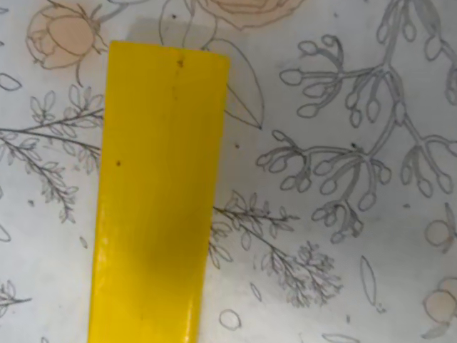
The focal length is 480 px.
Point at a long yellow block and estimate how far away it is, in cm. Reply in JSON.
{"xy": [166, 87], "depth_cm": 11.9}
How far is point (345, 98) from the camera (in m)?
0.130
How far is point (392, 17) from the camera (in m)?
0.125
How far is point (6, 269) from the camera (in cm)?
14.6
